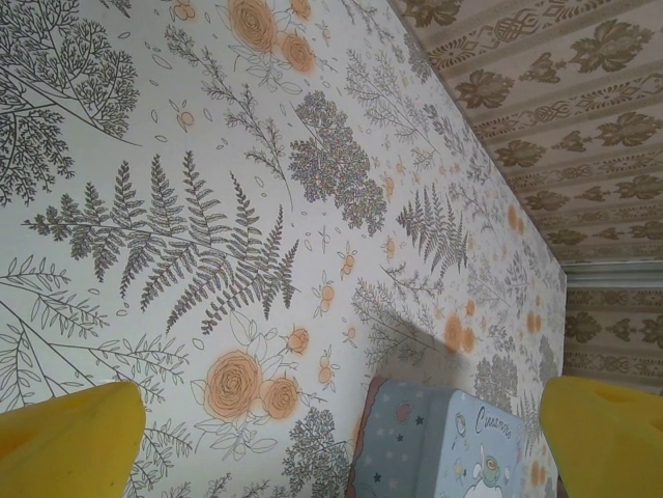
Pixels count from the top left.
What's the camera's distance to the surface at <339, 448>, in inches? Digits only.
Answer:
12.2
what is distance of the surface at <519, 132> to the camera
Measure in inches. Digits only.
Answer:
22.6
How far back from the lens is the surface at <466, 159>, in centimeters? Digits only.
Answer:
51.8
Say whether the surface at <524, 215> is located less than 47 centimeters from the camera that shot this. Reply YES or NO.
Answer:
NO
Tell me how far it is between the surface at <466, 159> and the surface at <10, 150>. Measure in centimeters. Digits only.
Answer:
47.0
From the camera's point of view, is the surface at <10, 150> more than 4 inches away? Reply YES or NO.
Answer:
YES
